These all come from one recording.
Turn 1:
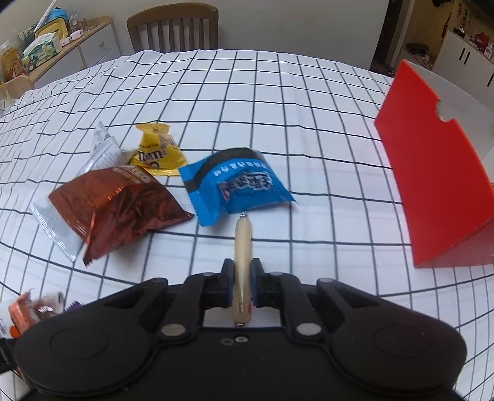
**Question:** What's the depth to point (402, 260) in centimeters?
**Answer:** 16.9 cm

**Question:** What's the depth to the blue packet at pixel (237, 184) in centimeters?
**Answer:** 16.7 cm

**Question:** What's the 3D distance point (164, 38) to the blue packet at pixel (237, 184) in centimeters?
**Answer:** 105.4 cm

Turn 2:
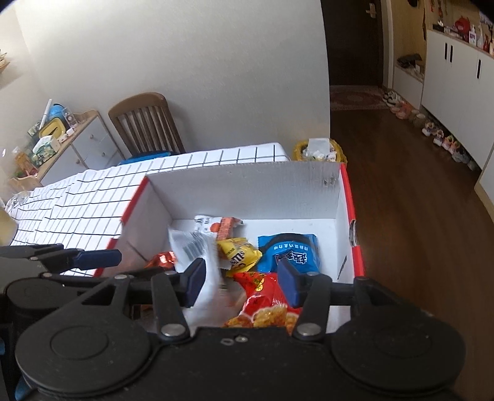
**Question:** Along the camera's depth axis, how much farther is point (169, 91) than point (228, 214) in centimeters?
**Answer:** 66.6 cm

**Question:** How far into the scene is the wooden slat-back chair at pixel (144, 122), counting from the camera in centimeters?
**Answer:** 113.0 cm

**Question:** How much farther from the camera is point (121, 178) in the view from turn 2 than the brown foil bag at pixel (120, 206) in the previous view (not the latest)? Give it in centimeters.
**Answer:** 39.5 cm

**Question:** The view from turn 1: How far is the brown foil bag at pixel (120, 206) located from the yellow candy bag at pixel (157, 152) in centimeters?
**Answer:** 7.5 cm

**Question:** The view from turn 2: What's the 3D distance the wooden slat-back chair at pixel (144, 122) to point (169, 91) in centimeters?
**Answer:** 23.5 cm

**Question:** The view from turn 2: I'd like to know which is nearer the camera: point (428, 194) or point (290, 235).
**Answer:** Point (290, 235)

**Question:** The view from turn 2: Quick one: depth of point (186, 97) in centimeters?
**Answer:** 104.3 cm

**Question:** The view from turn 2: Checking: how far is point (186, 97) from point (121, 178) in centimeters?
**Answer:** 70.8 cm

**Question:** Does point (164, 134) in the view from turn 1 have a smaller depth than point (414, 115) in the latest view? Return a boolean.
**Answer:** True

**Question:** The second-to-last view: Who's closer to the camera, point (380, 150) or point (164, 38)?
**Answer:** Point (380, 150)

